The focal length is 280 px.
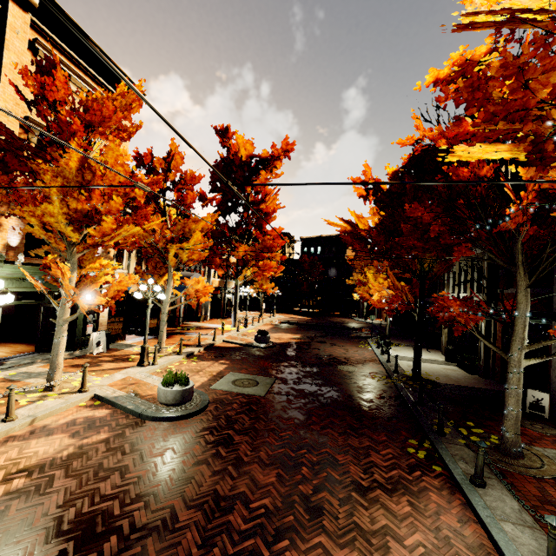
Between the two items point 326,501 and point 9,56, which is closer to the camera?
point 326,501

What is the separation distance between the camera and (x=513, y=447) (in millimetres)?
6684

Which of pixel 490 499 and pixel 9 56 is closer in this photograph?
pixel 490 499

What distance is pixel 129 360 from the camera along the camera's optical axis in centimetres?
1241

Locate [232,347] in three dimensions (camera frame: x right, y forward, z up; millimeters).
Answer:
(-2815, 17156, -4262)

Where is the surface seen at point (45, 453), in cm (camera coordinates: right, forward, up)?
(-491, 587, -370)

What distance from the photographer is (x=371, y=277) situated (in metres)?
19.8

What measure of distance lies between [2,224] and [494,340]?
68.2ft

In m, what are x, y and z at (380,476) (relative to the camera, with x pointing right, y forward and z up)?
(2.15, 5.86, -4.18)

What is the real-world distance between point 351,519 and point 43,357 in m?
13.2

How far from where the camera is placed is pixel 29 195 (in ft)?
26.4

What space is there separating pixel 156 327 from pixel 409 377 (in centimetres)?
1585

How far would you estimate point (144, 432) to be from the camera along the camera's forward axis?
22.7 ft

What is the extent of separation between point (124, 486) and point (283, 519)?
9.68ft

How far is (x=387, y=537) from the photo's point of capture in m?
4.39

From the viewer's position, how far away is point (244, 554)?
3947 millimetres

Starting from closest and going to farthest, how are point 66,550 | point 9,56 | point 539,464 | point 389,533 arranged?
point 66,550
point 389,533
point 539,464
point 9,56

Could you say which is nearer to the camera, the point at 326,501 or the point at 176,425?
the point at 326,501

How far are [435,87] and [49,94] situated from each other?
9.57m

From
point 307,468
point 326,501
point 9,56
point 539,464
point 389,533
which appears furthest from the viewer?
point 9,56

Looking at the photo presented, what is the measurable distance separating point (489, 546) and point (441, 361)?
13.7 m

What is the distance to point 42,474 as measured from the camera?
206 inches

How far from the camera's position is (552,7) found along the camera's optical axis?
3801 mm
